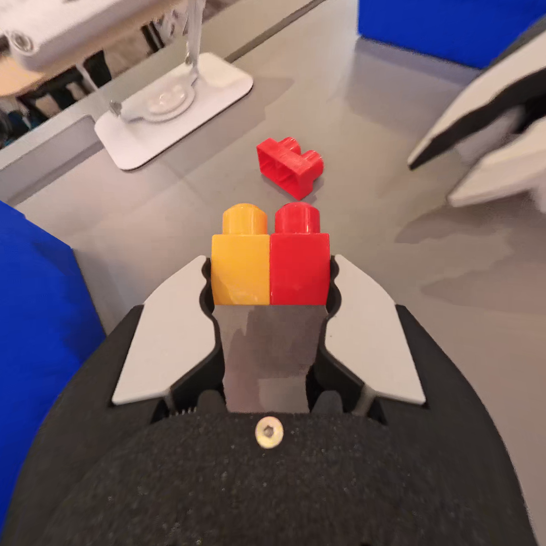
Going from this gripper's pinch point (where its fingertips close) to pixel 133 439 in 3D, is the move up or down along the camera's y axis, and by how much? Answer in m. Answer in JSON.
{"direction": "down", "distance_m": 0.044}

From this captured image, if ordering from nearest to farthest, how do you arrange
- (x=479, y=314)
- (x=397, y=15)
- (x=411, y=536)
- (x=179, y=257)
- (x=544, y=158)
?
1. (x=411, y=536)
2. (x=544, y=158)
3. (x=479, y=314)
4. (x=179, y=257)
5. (x=397, y=15)

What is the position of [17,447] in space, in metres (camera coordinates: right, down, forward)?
(-0.106, 0.072, 0.095)

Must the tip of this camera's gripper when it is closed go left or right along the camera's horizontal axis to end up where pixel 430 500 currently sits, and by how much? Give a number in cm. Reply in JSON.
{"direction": "right", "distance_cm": 2.9}

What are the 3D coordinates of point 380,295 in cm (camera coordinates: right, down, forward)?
(4.4, 0.9, 9.4)

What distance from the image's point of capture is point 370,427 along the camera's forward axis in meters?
0.050

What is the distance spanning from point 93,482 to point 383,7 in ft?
1.503

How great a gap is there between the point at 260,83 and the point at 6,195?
1.341 ft

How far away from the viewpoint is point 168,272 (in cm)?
22.9

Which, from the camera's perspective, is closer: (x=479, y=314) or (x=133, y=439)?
(x=133, y=439)

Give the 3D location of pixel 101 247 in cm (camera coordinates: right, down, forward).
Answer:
(-19.5, -2.9, 26.1)

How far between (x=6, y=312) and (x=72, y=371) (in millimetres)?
51

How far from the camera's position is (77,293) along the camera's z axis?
218mm

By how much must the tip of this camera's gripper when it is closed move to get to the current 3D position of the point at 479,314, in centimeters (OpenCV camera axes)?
(14.6, 3.9, 1.8)

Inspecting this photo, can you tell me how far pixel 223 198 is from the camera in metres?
0.253

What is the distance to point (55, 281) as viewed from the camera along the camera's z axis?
200mm

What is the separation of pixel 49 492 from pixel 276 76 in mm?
431

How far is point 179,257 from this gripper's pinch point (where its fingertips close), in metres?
0.130

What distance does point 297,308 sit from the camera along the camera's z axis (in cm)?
18.9

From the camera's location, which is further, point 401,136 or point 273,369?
point 401,136

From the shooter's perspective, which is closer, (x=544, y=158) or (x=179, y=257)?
(x=544, y=158)

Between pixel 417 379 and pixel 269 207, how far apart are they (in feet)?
0.666

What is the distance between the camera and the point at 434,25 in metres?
0.252

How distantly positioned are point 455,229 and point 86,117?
21.88 inches

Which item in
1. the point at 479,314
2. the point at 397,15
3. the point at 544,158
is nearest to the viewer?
the point at 544,158

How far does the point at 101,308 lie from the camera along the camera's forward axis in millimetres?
227

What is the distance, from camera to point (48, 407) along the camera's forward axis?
4.69 inches
